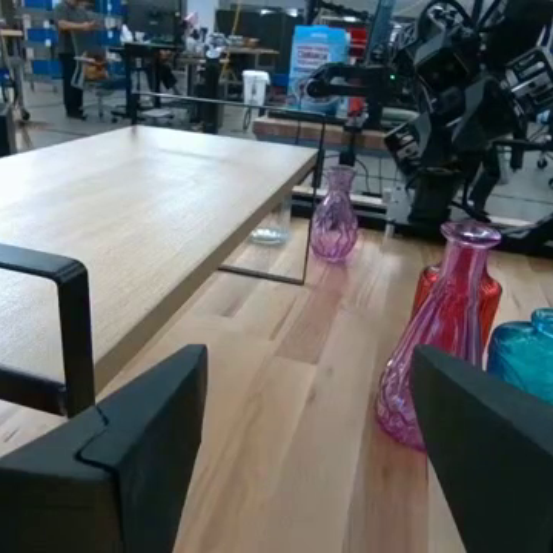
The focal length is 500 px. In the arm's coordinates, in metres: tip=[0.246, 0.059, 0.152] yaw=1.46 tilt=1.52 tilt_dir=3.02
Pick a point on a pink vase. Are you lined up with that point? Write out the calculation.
Pink vase: at (446, 327)
Going straight down, the gripper lands: below the image
Offset right in the image ≈ 0.101 m
Offset up in the image ≈ 0.170 m
Image right, in the arm's axes = (cos(yaw), sin(yaw)) = (cos(1.46), sin(1.46)) = (0.111, 0.994)
Image up, in the arm's axes = (-sin(yaw), cos(yaw)) = (-0.994, 0.111)
Move = offset right × image right + offset up × image up = 0.101 × (0.111, 0.994) + 0.170 × (-0.994, 0.111) = (-0.158, 0.119) m
New position = tip + move = (0.246, 0.059) + (-0.158, 0.119) = (0.088, 0.178) m
Distance to move = √((-0.158)² + 0.119²) = 0.198 m
Lined up (within 0.02 m)? 0.198 ≥ 0.02, so no
